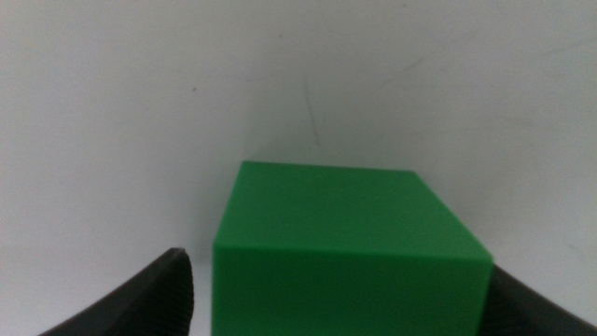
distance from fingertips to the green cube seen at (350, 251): 1.5 in
